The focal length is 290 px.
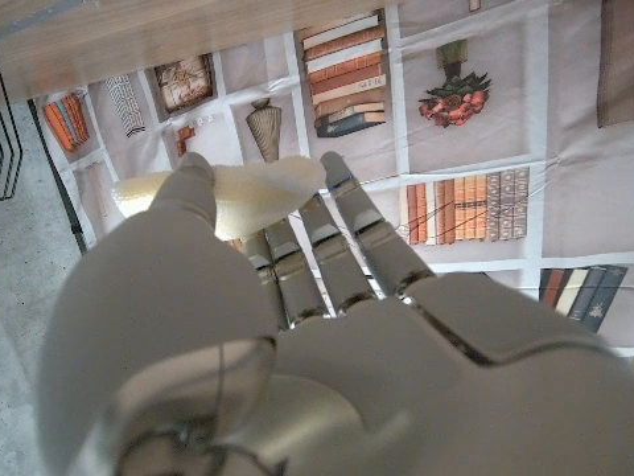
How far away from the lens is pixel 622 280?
521 mm

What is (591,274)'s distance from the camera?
529mm

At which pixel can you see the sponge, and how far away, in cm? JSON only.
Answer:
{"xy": [233, 192], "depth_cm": 11.9}

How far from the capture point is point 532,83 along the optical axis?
0.49m

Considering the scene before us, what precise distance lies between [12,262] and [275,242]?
3.008ft

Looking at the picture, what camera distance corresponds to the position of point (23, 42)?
1.274 ft

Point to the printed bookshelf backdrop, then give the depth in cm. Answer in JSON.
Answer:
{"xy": [477, 210], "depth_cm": 54.3}

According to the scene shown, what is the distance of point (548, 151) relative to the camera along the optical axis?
19.87 inches

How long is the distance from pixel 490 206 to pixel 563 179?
0.10 meters

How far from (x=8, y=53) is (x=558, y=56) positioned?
32.63 inches

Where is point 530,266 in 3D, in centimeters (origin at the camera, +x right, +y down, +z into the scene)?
(34.5, 4.4, 54.6)

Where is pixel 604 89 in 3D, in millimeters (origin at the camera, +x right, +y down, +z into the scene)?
(387, -187, 476)

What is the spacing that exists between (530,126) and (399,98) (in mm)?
192

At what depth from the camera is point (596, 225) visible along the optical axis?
51.2 centimetres

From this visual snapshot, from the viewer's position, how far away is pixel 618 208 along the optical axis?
501mm

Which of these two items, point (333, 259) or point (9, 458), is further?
point (9, 458)

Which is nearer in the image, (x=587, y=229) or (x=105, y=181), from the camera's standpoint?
(x=587, y=229)

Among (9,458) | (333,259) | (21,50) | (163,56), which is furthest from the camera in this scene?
(9,458)

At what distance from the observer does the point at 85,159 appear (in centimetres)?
70.4
